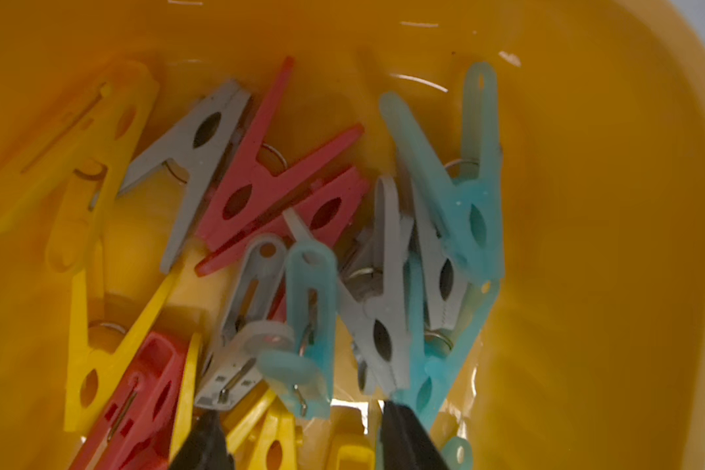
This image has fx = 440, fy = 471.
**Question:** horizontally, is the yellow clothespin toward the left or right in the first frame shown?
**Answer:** Left.

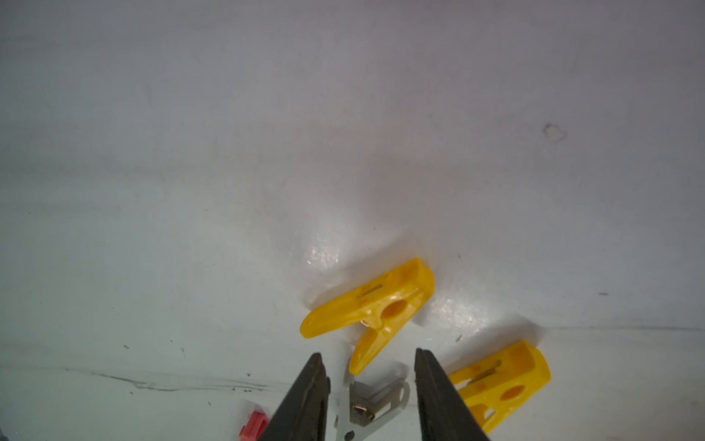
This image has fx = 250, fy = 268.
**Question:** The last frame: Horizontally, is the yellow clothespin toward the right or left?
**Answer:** Right.

